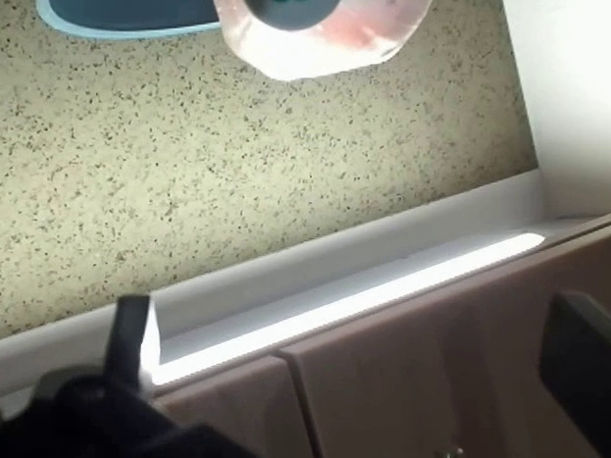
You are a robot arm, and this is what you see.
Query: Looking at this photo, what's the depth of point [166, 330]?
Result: Approximately 56.8cm.
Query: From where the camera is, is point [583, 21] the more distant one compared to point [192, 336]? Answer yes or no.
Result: Yes.
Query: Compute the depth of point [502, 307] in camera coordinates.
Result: Approximately 35.0cm.
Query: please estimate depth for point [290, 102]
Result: Approximately 64.0cm.
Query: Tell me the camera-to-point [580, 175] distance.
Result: Approximately 75.4cm.
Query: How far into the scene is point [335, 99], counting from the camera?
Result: Approximately 66.2cm.
